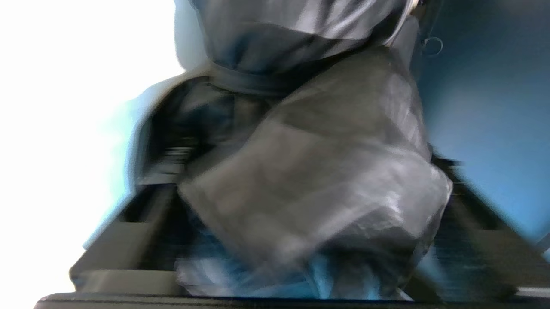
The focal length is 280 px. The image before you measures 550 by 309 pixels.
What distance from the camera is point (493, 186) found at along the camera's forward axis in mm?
321

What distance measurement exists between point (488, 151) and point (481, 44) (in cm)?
11.9

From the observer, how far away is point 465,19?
277mm

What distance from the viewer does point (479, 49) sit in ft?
0.930

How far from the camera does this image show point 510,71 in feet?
0.912

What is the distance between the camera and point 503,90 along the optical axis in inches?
11.26

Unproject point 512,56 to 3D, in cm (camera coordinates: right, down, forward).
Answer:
(23.4, -9.9, 27.2)

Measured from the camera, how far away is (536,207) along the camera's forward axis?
0.990 ft

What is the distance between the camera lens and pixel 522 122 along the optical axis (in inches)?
11.23

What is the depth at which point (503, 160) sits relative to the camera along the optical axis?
0.308 meters

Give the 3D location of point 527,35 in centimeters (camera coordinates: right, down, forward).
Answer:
(23.8, -11.4, 26.1)

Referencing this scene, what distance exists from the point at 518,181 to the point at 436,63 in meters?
0.160

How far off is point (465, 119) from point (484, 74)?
0.166 feet
